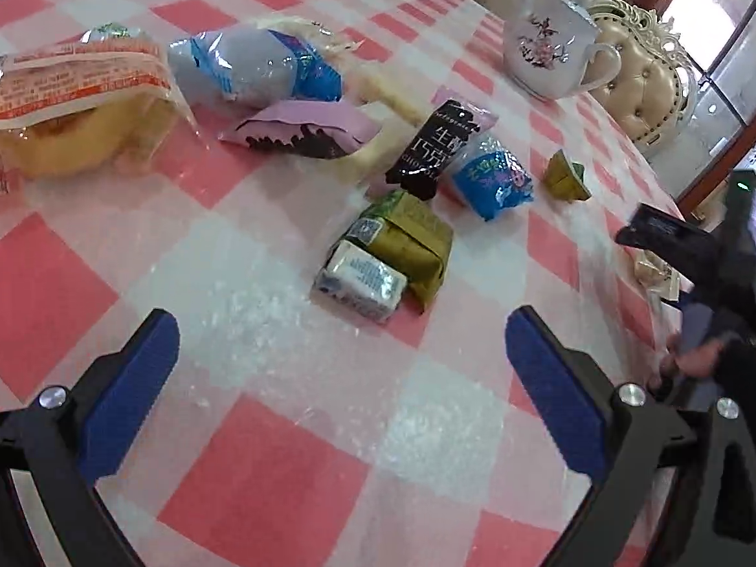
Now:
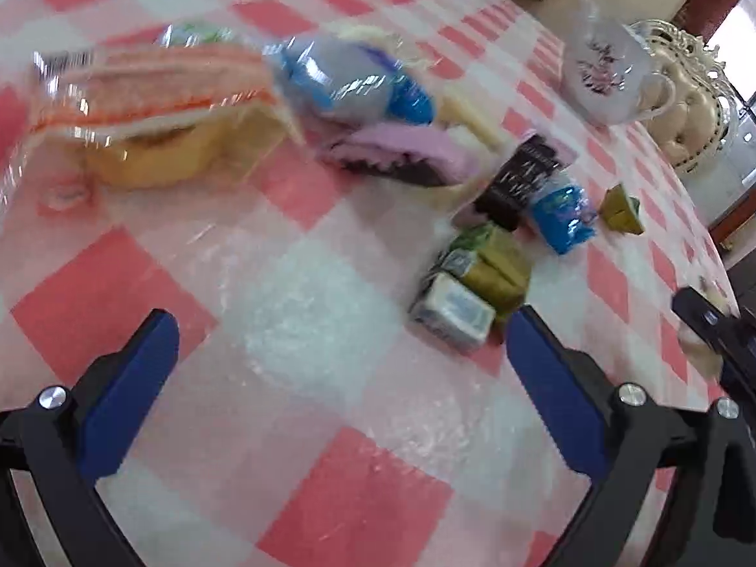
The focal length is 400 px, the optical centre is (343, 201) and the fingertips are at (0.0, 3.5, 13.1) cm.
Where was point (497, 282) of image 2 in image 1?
[408, 247]
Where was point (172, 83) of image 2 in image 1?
[70, 75]
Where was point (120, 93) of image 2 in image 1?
[23, 87]
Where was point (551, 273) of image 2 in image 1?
[482, 241]
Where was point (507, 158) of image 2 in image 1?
[421, 126]
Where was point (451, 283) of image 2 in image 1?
[355, 251]
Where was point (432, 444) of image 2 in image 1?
[344, 417]
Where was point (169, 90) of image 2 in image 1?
[66, 81]
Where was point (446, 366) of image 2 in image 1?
[356, 336]
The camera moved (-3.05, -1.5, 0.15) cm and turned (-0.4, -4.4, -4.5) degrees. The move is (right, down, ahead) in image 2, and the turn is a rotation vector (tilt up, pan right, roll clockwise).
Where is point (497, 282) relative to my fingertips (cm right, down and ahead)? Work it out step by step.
Match in image 1: (408, 247)
Lens distortion: too large to triangulate
Depth ≈ 17.5 cm
Right of the camera ≈ 7.2 cm
Down from the camera ≈ 3.8 cm
Offset = (right, down, depth) − fingertips = (7.2, 3.8, 17.5) − (0.0, 3.5, 13.1) = (7.2, 0.3, 4.4) cm
Between the fingers? no
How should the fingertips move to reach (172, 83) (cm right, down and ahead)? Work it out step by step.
Match in image 1: (70, 75)
Lens distortion: too large to triangulate
Depth ≈ 12.5 cm
Right of the camera ≈ -5.9 cm
Down from the camera ≈ -4.1 cm
Offset = (right, down, depth) − fingertips = (-5.9, -4.1, 12.5) − (0.0, 3.5, 13.1) = (-5.9, -7.6, -0.6) cm
Between the fingers? no
